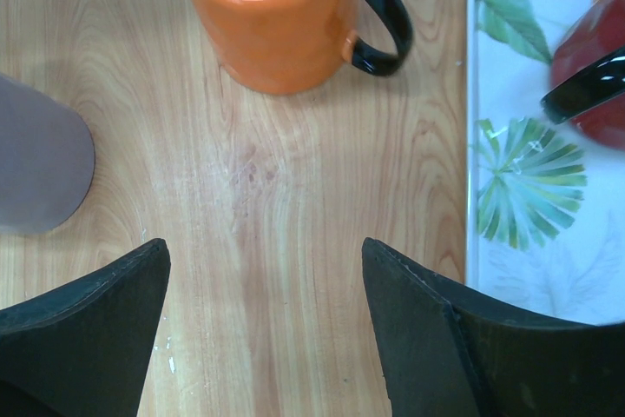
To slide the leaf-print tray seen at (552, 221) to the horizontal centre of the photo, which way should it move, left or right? left
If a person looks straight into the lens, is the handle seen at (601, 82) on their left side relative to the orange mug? yes
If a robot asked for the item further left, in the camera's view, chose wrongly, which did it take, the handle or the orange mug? the handle
